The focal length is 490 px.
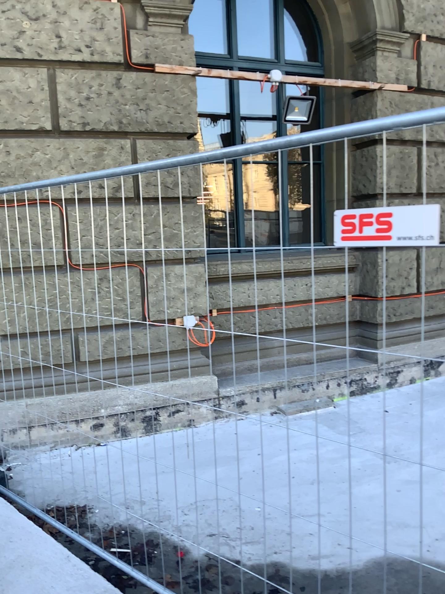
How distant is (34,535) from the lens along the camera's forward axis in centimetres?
243

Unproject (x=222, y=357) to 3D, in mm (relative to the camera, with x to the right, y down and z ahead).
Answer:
(9, 626, 4594)

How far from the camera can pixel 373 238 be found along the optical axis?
1.31 m

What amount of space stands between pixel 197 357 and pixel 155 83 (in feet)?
7.44

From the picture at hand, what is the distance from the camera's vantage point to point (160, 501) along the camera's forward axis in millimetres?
3119

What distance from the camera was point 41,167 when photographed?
3.72 meters

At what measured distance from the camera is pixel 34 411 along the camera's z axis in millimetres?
3811

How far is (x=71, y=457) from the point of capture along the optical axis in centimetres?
354

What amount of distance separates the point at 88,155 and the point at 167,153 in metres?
0.62

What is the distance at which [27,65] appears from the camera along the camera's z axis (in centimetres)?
363

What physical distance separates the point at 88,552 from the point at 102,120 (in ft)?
9.75

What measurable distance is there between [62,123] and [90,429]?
2401 mm

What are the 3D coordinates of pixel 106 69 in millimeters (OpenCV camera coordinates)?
(-885, -1699, 3771)

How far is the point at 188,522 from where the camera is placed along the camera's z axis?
9.58 feet

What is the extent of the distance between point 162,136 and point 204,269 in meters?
1.81

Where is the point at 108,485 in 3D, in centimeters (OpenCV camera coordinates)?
(-76, 131, 330)

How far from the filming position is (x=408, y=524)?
275cm
